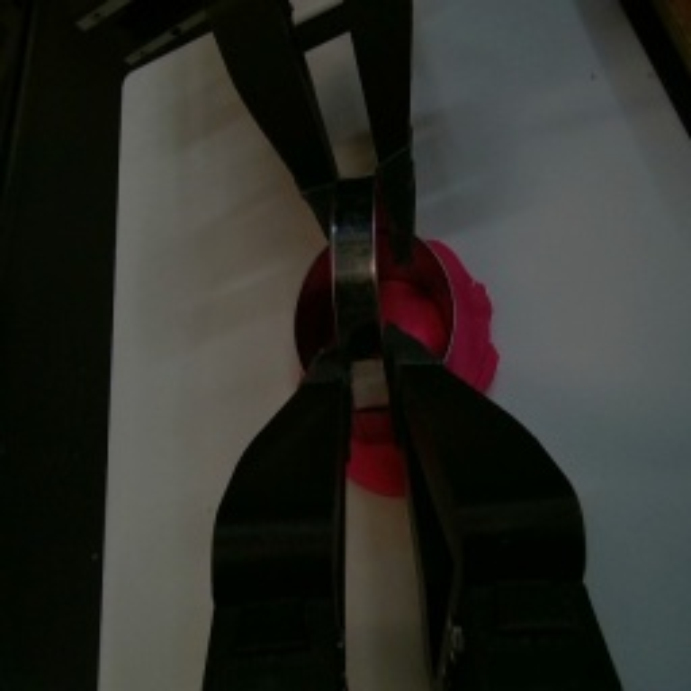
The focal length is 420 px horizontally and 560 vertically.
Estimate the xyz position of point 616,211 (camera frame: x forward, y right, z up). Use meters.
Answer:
(0.171, 0.111, 0.041)

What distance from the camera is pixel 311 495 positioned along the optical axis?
0.257 ft

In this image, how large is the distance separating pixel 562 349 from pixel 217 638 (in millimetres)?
147

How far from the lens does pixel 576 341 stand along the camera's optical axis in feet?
0.538

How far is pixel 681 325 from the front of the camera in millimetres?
159

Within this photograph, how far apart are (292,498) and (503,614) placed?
0.038 meters

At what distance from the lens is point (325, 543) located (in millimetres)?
71

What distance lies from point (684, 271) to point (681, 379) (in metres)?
0.033

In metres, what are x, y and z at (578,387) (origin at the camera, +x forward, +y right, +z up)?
(0.161, 0.090, -0.012)

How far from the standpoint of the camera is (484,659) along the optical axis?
6.5 cm

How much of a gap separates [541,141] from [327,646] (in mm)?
178

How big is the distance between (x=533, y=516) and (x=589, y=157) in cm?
15.1

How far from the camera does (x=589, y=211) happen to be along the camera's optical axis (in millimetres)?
173

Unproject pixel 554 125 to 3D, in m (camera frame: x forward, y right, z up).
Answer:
(0.182, 0.091, 0.072)

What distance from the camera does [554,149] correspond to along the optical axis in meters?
0.181

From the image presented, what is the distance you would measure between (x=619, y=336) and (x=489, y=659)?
135 mm

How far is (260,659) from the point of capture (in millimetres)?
65

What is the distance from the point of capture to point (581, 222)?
0.173m
